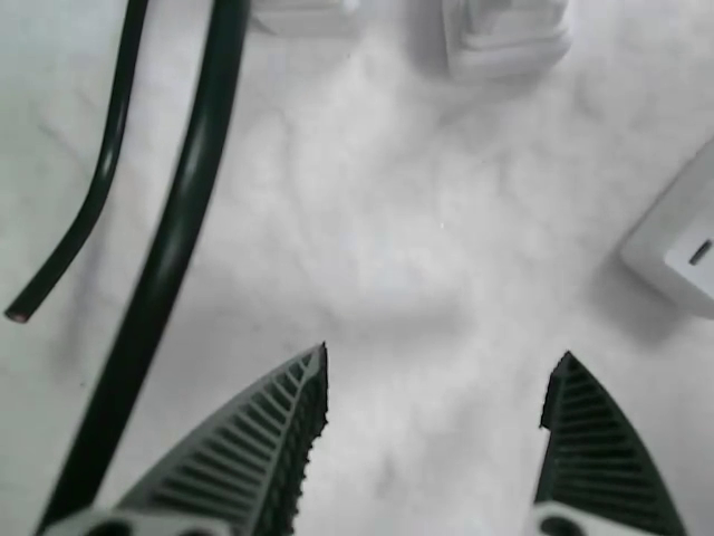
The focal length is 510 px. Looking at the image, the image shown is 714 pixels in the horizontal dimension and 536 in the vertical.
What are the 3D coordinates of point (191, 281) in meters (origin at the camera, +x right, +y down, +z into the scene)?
(-0.044, 0.006, 0.144)

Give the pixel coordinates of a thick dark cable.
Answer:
(169, 279)

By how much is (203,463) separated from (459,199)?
88mm

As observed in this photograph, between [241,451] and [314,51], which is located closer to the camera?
[241,451]

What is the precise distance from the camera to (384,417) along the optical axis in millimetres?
147

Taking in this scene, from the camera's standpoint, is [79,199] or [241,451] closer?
[241,451]

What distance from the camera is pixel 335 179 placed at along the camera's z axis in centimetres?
13.6

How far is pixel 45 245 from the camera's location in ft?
0.478

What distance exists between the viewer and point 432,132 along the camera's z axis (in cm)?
13.1

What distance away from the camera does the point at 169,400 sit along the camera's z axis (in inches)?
5.94

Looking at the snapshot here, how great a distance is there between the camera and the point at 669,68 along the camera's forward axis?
125 mm

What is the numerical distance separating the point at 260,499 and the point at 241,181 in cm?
8.3

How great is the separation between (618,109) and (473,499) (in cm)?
11.4

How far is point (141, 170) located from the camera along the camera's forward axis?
0.140m

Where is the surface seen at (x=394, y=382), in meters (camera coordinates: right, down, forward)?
(0.014, 0.034, 0.145)

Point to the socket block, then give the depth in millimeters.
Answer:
[675, 251], 130 millimeters

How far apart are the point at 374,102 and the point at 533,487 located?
117 millimetres

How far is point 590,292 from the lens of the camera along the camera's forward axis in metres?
0.137
